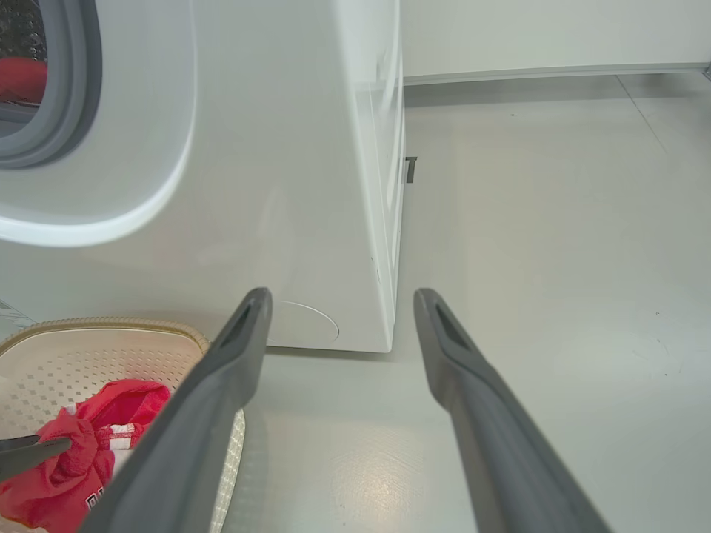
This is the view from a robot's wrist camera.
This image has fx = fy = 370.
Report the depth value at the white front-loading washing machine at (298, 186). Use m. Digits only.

0.265

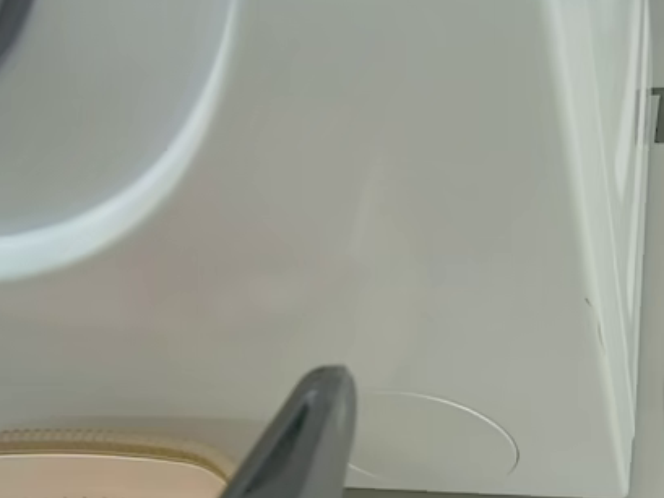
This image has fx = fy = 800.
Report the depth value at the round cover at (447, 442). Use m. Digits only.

0.418

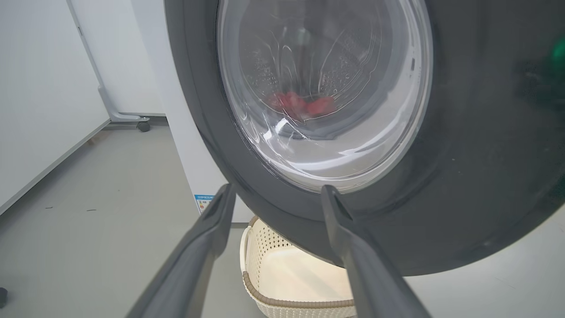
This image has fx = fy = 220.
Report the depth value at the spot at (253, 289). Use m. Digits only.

0.353

